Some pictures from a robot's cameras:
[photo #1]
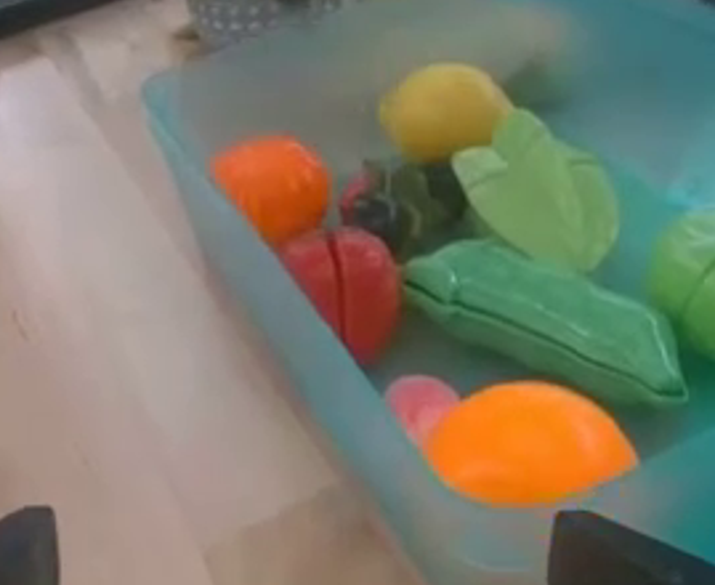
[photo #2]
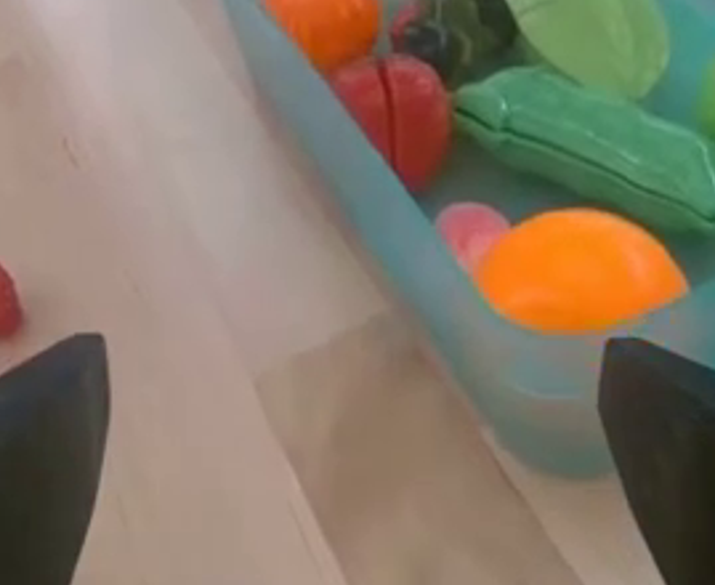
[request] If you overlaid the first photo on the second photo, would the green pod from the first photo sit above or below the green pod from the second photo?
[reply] below
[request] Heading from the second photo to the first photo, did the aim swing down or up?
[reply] up
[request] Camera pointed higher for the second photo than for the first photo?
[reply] no
